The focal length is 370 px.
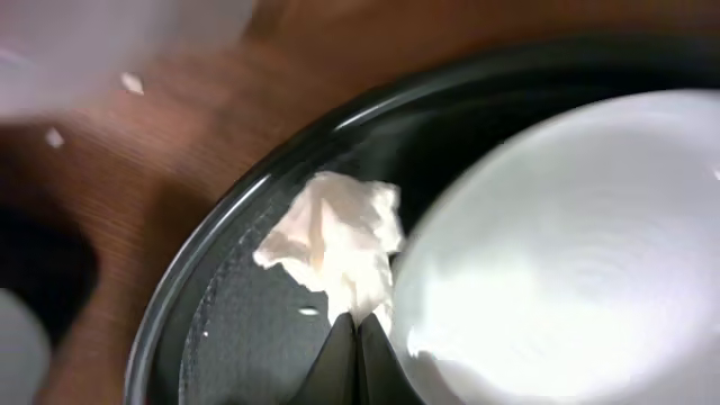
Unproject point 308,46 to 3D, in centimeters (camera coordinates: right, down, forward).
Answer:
(-1.8, -5.5, 12.8)

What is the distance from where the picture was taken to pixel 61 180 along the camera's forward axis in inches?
5.34

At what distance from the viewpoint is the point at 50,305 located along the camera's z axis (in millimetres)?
150

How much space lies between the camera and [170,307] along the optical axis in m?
0.137

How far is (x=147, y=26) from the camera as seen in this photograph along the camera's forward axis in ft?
0.398

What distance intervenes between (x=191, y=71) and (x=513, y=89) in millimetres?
116

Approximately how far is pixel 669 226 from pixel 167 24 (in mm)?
216

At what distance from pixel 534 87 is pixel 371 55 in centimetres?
6.2

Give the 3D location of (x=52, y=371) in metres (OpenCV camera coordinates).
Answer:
(-0.140, 0.076, 0.164)

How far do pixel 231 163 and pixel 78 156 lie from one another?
55 millimetres

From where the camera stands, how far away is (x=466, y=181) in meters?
0.144

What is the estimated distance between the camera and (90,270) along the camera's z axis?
0.148 meters

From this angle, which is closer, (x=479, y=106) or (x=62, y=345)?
(x=479, y=106)

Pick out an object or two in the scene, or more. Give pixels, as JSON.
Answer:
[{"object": "small white crumpled tissue", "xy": [332, 241]}]

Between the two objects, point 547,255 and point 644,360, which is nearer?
point 547,255

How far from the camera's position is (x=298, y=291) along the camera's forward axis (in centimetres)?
15.8

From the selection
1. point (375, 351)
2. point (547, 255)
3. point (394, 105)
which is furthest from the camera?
point (547, 255)

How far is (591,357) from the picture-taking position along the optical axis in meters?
0.183
